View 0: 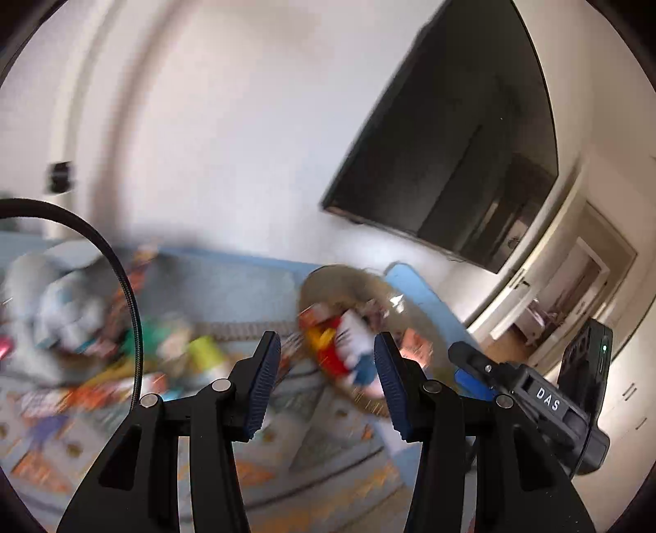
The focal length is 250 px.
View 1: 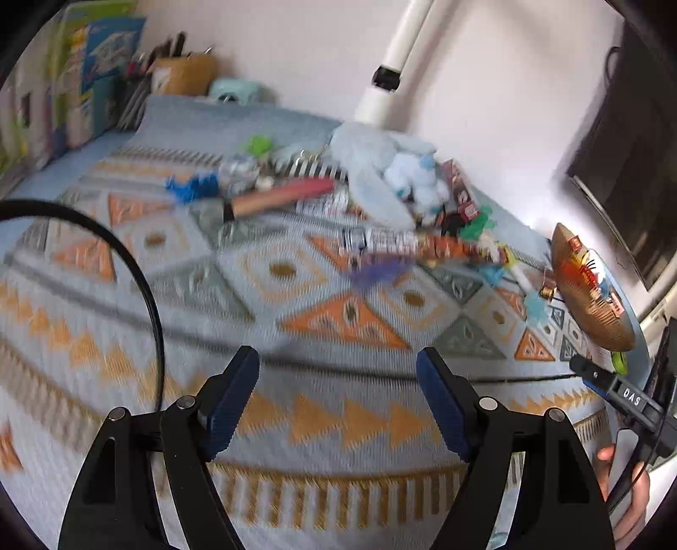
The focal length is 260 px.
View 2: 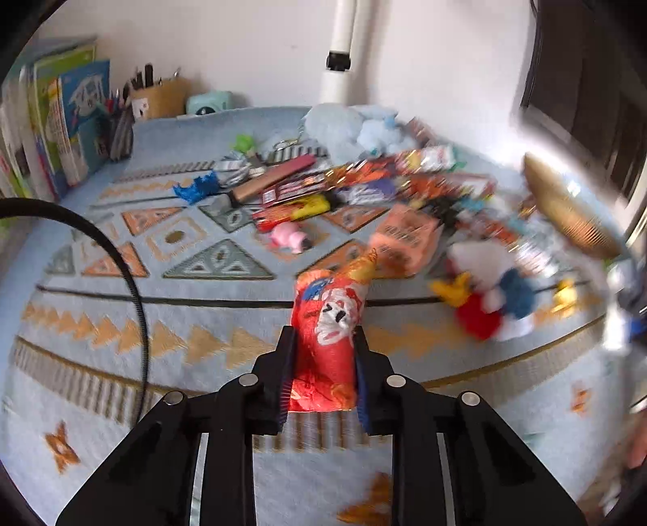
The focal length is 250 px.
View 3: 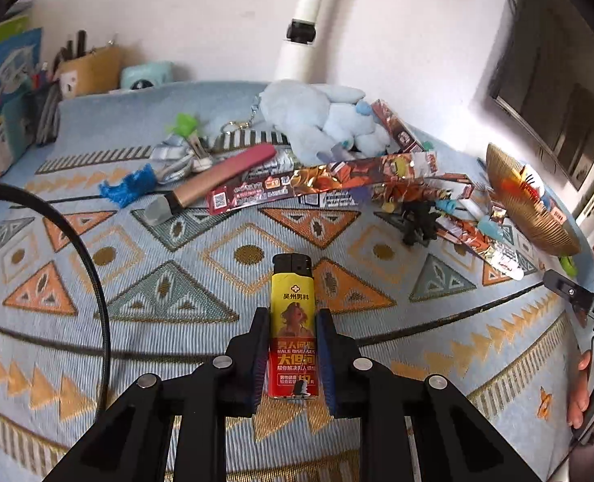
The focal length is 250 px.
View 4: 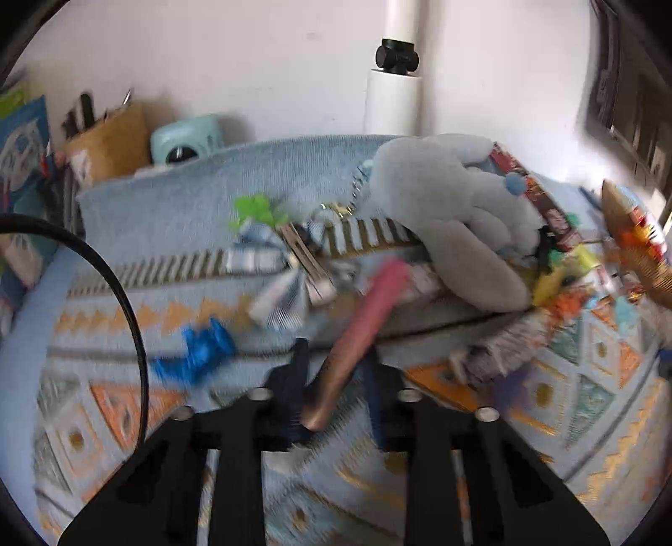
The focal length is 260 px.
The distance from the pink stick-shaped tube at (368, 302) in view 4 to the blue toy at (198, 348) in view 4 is 8.4cm.
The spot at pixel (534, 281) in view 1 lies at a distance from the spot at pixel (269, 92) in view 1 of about 47.7cm.
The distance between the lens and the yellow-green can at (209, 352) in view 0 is 24.0cm.
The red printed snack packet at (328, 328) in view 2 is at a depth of 10.6cm.
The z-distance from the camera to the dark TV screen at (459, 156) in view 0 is 35.2cm.
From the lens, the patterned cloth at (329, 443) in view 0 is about 23.4cm away.
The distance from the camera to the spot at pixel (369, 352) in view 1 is 15.1cm.
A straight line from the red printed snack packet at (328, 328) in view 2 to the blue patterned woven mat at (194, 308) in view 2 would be 9.2cm long.
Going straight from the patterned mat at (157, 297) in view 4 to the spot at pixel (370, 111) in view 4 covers 22.3cm.
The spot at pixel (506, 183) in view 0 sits 47.9cm from the camera.
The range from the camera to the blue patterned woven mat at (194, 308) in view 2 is 14.3cm.
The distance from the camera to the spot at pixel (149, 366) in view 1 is 10.3cm.
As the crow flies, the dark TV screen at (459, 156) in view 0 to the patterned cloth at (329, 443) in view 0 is 46.3cm.
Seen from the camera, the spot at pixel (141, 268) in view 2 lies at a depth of 15.8cm.
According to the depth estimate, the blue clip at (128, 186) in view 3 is 14.2cm from the camera.
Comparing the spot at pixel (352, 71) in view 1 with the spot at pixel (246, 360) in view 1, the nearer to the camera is the spot at pixel (246, 360) in view 1.
